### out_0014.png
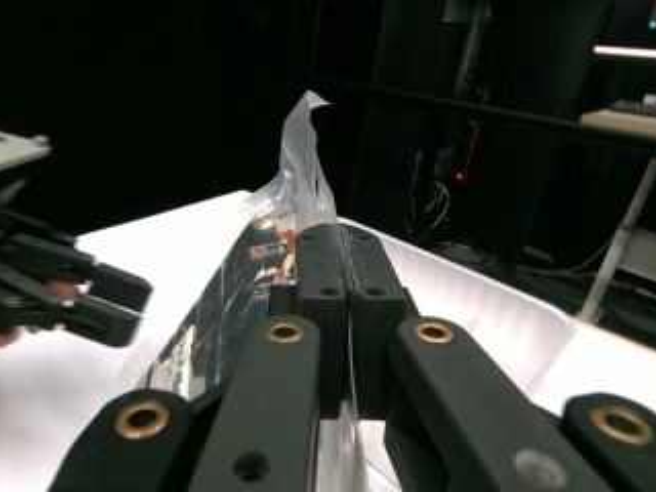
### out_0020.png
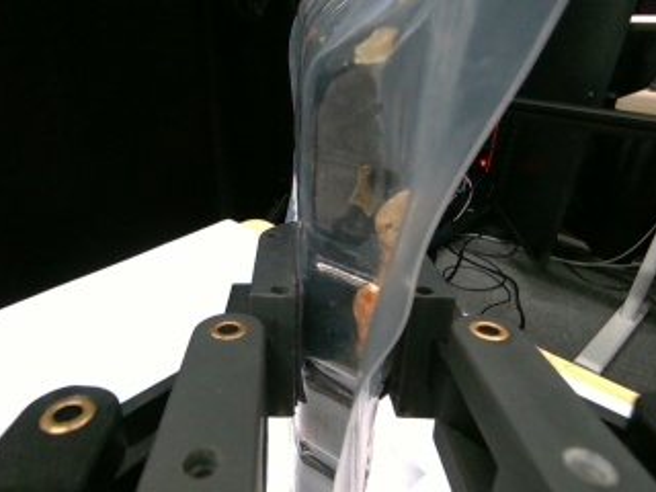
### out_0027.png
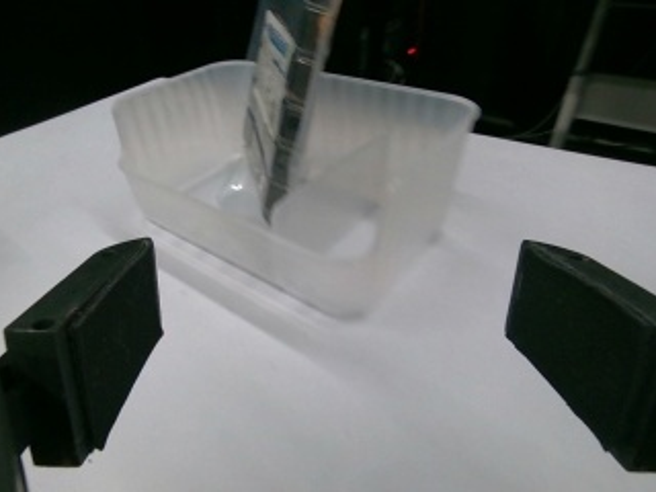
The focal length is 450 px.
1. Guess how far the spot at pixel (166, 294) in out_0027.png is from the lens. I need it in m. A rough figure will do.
0.3 meters, roughly.
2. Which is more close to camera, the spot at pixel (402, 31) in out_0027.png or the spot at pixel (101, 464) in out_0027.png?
The spot at pixel (101, 464) in out_0027.png sits closer.
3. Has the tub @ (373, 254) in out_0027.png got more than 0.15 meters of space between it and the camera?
Yes.
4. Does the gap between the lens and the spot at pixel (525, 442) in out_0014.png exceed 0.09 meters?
No.
